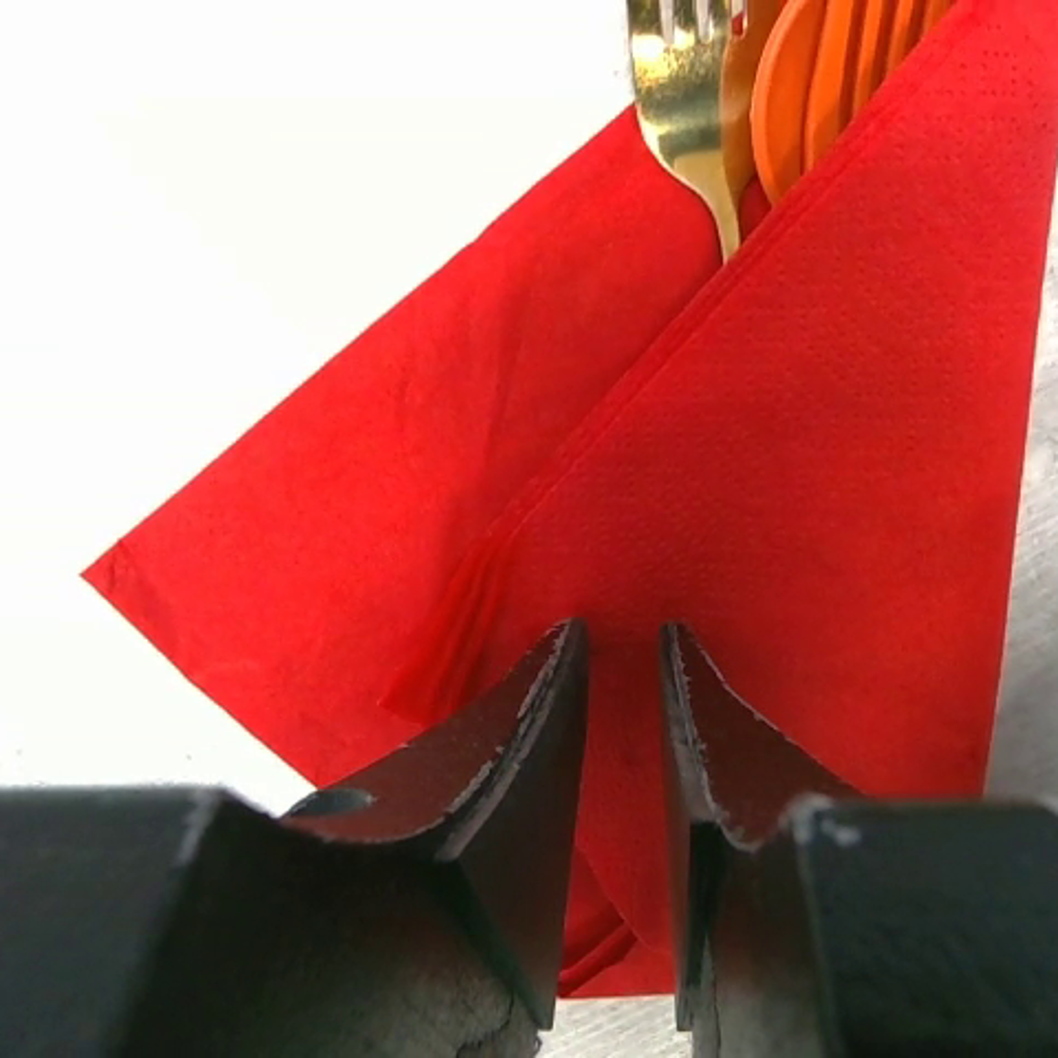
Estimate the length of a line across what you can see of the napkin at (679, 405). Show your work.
True span: about 12.7 cm
Endpoints: (512, 209), (983, 763)
Span in the image = sqrt((983 - 512)^2 + (763 - 209)^2) = 727 px
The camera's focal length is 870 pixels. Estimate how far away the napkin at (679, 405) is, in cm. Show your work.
Distance = focal length * true span / span in the image = 870 * 12.7 / 727 = 15.2 cm
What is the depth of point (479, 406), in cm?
14.1
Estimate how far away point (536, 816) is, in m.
0.090
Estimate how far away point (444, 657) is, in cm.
14.5
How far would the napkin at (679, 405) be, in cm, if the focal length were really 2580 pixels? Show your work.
Distance = focal length * true span / span in the image = 2580 * 12.7 / 727 = 45.1 cm
